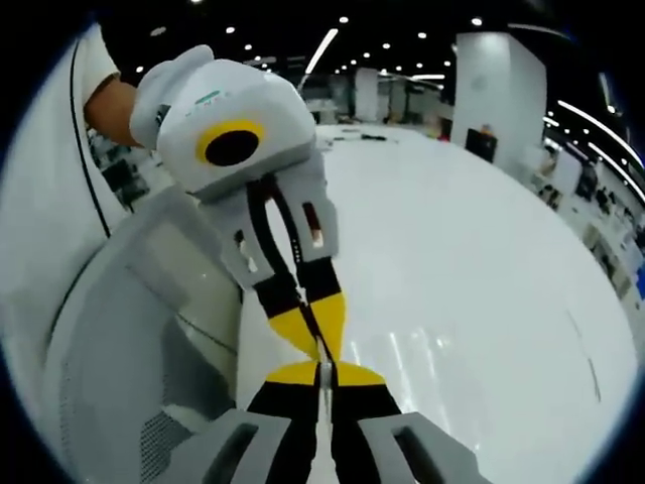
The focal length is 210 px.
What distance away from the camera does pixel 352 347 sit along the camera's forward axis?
0.706 ft

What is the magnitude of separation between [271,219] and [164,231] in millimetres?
212

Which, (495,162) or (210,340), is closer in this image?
(210,340)

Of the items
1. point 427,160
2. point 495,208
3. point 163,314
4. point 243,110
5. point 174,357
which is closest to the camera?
point 243,110

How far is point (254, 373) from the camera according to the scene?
0.628ft

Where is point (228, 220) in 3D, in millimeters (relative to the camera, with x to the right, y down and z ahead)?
(-57, -22, 119)

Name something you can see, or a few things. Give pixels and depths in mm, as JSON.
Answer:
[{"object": "glossy white counter", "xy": [484, 272], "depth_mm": 284}]

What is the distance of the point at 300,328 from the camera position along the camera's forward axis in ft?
0.42

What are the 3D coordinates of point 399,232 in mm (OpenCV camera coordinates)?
(138, -44, 364)

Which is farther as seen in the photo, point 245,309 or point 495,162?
point 495,162

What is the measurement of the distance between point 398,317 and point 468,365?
0.11m

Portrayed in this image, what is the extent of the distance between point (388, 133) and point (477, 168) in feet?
2.07

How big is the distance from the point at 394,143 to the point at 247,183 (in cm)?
103.3

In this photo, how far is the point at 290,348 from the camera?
215mm

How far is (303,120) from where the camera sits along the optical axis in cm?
8.0

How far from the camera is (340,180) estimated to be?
20.91 inches

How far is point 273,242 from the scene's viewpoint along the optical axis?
0.438 ft

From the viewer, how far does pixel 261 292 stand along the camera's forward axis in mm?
126
